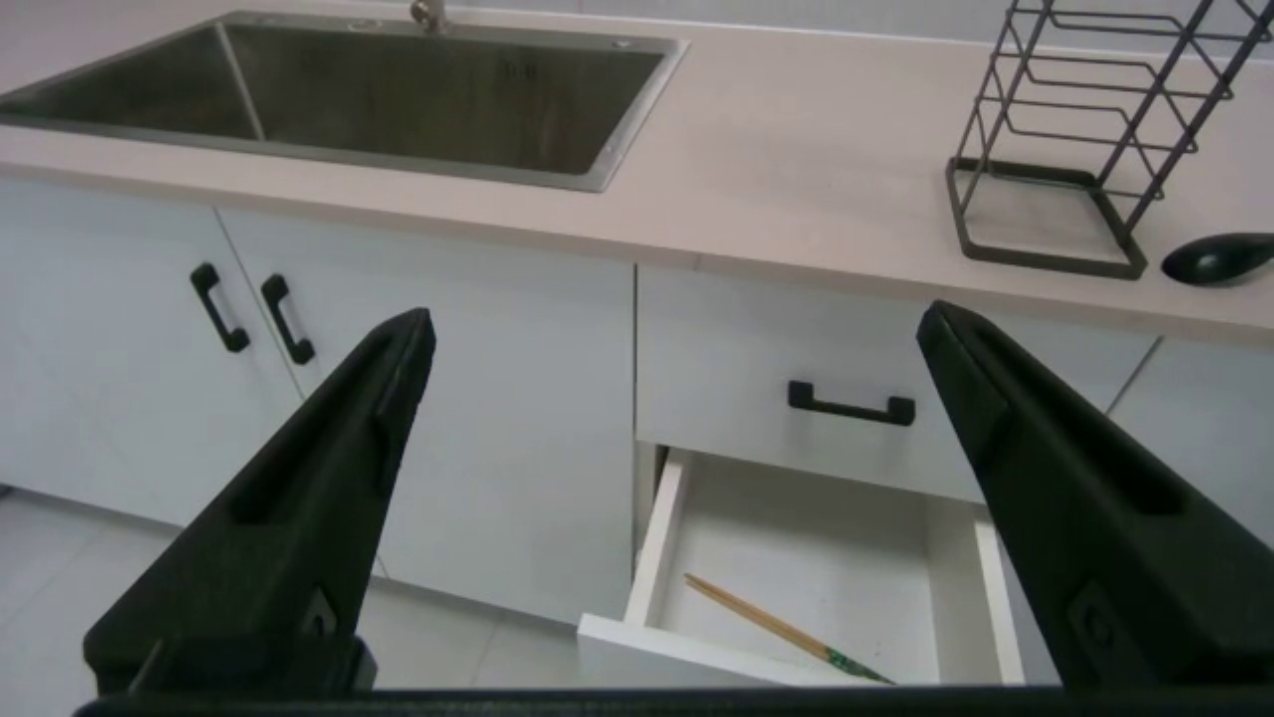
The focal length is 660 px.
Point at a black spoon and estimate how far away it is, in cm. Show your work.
Location: (1219, 253)
Opposite edges: (1214, 235), (1221, 284)
Apparent size = sqrt((1221 - 1214)^2 + (284 - 235)^2) = 49 px
Real size ≈ 3.5 cm
Depth = focal length * real size / apparent size = 660 * 3.5 / 49 = 47.1 cm
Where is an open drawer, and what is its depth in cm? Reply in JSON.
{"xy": [659, 538], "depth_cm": 62.1}
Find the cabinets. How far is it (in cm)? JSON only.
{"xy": [458, 399], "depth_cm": 67.2}
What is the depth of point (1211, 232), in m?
0.511
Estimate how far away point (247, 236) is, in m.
0.595
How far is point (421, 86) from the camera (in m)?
0.916
